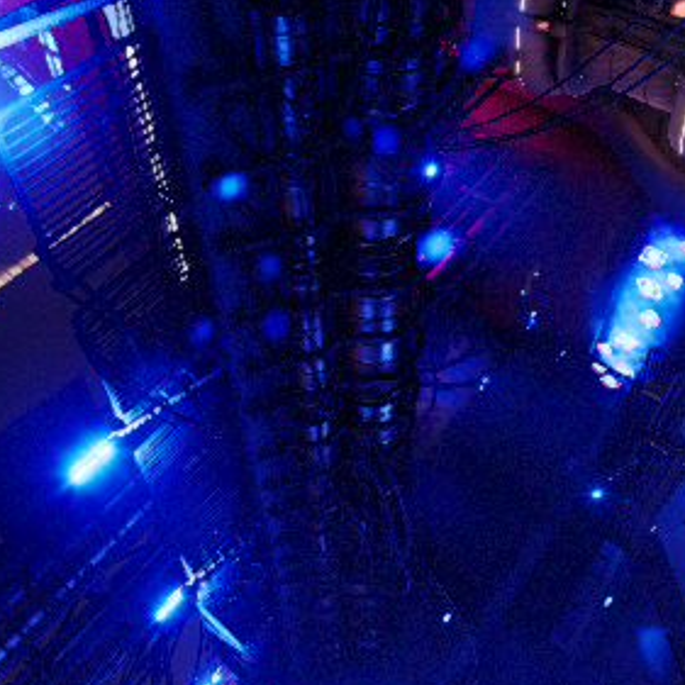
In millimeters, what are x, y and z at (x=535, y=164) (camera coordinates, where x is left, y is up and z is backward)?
(-8427, 7973, -33688)

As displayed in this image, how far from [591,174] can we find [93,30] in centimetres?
2651

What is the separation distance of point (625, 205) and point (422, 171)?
23.1m

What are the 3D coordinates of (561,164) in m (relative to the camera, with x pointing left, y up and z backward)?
(-9.40, 7.80, -32.99)

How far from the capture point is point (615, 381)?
39698 millimetres

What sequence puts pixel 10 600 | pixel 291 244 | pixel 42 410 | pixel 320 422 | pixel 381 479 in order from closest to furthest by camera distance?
pixel 291 244 → pixel 320 422 → pixel 381 479 → pixel 42 410 → pixel 10 600

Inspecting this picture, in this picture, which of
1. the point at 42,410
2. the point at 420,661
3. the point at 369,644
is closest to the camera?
the point at 42,410

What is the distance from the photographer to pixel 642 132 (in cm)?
3038

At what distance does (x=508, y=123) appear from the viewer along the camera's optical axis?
1347 inches

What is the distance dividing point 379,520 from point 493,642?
59.4ft

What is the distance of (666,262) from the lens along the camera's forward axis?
32205 millimetres

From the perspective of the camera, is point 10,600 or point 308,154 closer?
point 308,154

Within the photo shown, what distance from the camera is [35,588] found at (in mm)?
23967

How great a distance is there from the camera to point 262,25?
29.7 feet

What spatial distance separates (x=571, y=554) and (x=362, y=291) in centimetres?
2862

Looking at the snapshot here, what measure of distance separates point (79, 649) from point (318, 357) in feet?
44.5

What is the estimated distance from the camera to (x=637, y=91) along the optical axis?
2043 centimetres

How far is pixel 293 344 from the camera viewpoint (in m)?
14.9

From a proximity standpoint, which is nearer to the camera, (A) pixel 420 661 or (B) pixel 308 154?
(B) pixel 308 154

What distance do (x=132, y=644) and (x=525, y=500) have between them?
70.1 ft

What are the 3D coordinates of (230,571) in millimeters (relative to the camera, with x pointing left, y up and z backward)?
(2922, -5656, -21223)

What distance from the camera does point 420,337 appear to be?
16.8 meters
